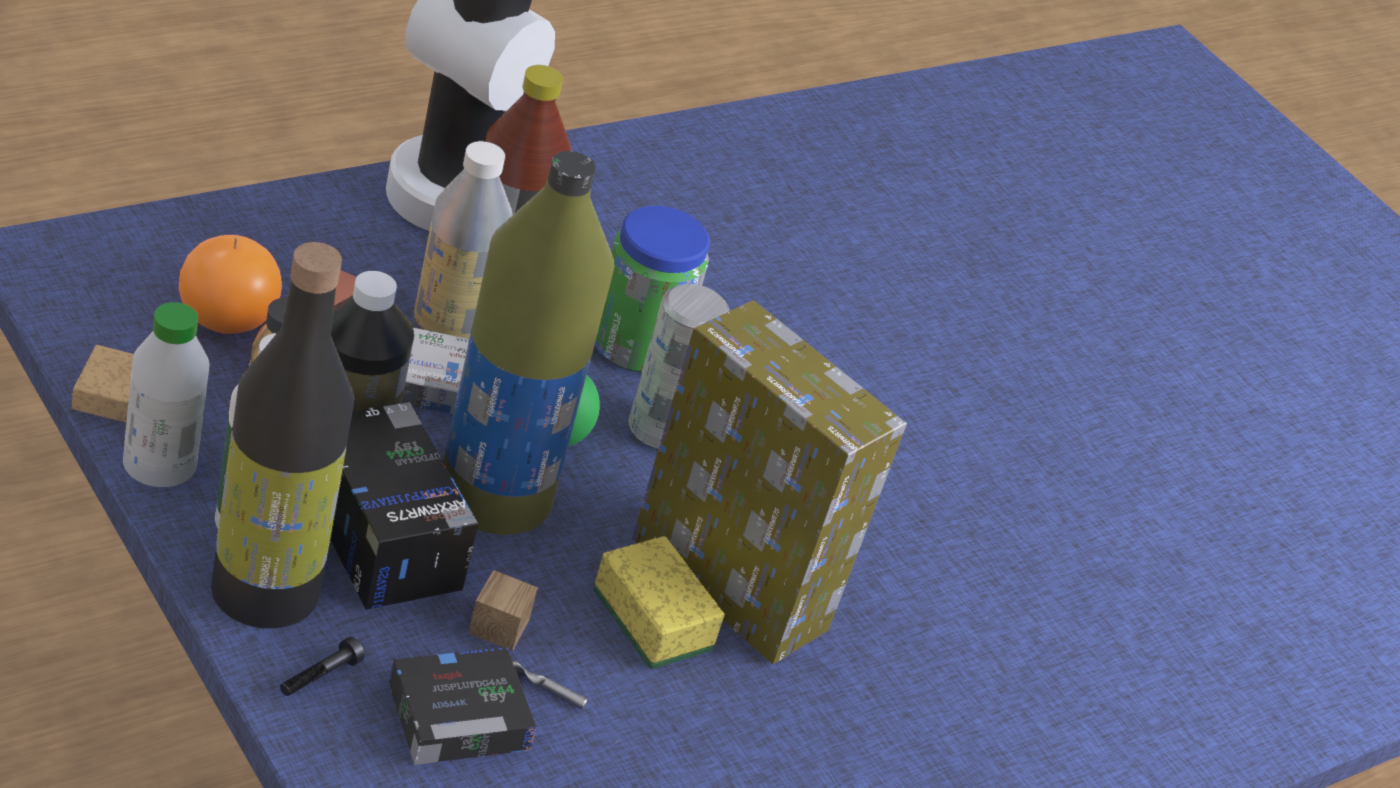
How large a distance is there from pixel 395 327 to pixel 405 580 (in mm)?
191

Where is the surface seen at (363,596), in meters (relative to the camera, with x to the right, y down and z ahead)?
(-0.238, 0.143, 1.700)

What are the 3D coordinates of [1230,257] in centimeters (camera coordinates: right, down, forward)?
(50.6, -13.0, 229.2)

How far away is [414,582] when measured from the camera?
1704 millimetres

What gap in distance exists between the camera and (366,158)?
311.3 centimetres

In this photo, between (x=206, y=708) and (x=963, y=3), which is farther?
(x=963, y=3)

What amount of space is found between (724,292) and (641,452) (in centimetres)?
23.4

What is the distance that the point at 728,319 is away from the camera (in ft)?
5.567

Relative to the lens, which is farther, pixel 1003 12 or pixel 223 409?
pixel 1003 12

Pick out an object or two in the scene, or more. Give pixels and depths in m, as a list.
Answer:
- jar (645, 277): 1.897 m

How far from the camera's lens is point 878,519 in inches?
74.66

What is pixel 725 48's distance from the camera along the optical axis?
351.1 centimetres

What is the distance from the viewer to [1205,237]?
7.573 ft

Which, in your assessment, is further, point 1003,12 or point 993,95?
point 1003,12

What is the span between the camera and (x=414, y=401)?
1.868m

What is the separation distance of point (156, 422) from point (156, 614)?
0.793 meters

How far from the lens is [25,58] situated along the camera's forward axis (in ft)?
10.199

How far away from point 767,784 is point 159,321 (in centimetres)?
53.0
